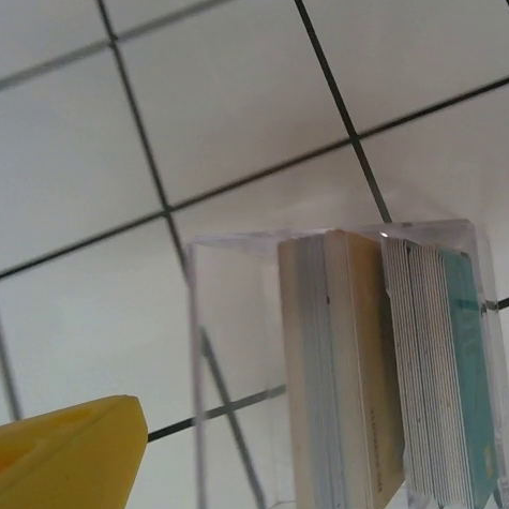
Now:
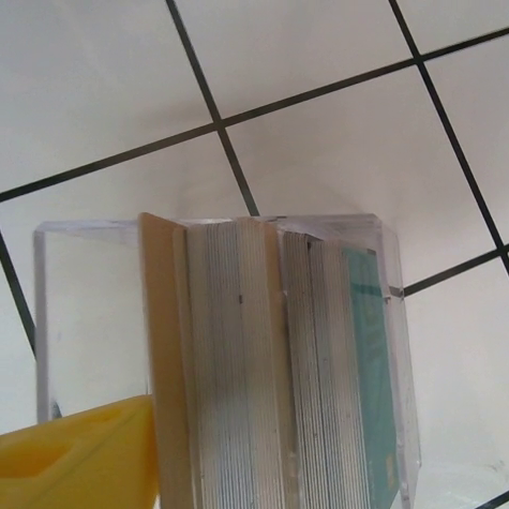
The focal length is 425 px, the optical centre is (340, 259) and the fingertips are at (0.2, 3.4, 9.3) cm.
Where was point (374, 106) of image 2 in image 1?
[497, 115]
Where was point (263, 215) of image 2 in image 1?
[394, 222]
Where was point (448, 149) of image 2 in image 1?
out of view
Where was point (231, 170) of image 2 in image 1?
[366, 181]
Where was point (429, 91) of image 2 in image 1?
out of view
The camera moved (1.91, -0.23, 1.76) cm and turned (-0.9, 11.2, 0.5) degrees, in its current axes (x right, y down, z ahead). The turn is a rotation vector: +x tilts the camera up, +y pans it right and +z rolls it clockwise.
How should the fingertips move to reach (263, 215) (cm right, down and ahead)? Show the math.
Same point in image 1: (394, 222)
Lens distortion: small
Without the rotation = (394, 222) rotated by (0.9, -11.2, -0.5) degrees = (310, 215)
Disparity in x = 310 - 263 = 47 px
Pixels from centre = 310 - 340 = -30 px
Depth = (focal length * move right - pixels from centre * move ahead) / disparity = (425 * 1.91 - (-30) * 1.76) / 47 = (811.75 - (-52.8)) / 47 = 864.55 / 47 = 18.4 cm
Right of the camera = (x - centre x) * depth / focal length = (263 - 340) * 18.4 / 425 = -3.3 cm
Down from the camera = (y - centre y) * depth / focal length = (215 - 259) * 18.4 / 425 = -1.9 cm
Offset = (right, down, depth) - fingertips = (-3.3, -1.9, 18.4) - (0.2, 3.4, 9.3) = (-3.5, -5.3, 9.1) cm
Between the fingers? no
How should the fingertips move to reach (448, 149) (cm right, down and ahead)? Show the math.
Same point in image 1: out of view, so can't triangulate
Depth by eye: about 20.1 cm
Right of the camera = (x - centre x) * depth / focal length = (448 - 340) * 20.1 / 425 = 5.1 cm
Down from the camera = (y - centre y) * depth / focal length = (149 - 259) * 20.1 / 425 = -5.2 cm
Offset = (right, down, depth) - fingertips = (5.1, -5.2, 20.1) - (0.2, 3.4, 9.3) = (4.9, -8.6, 10.8) cm
Between the fingers? no
